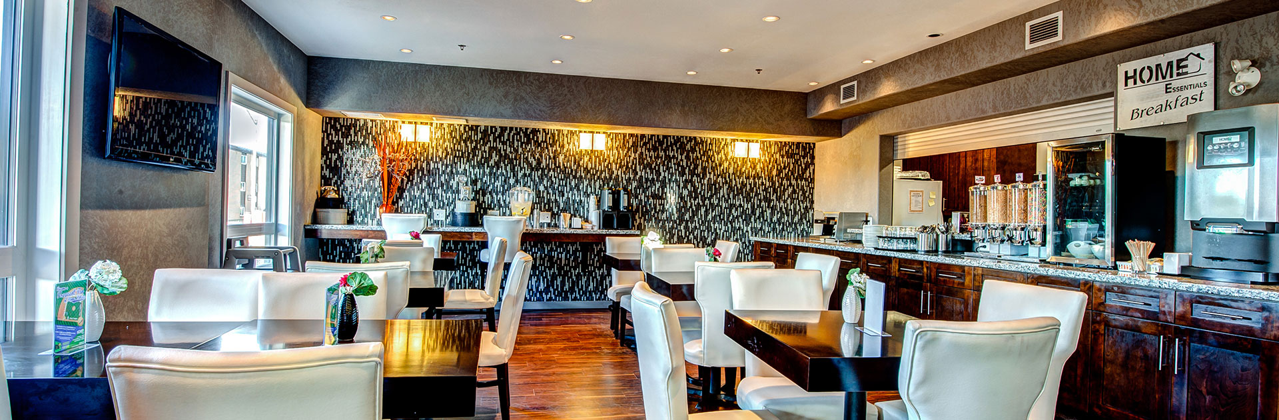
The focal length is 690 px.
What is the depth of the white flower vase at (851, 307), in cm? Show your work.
Opposite edges: (851, 286), (851, 323)
Actual size ≈ 13.6 cm
Apparent size = 323 - 286 = 37 px
Depth = focal length * actual size / apparent size = 690 * 13.6 / 37 = 253.6 cm
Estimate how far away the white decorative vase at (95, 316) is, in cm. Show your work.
Opposite edges: (95, 290), (95, 342)
Actual size ≈ 14.8 cm
Apparent size = 342 - 290 = 52 px
Depth = focal length * actual size / apparent size = 690 * 14.8 / 52 = 196.4 cm
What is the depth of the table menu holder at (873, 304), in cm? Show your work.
Opposite edges: (881, 281), (874, 335)
Actual size ≈ 18.4 cm
Apparent size = sqrt((881 - 874)^2 + (335 - 281)^2) = 54 px
Depth = focal length * actual size / apparent size = 690 * 18.4 / 54 = 235.1 cm
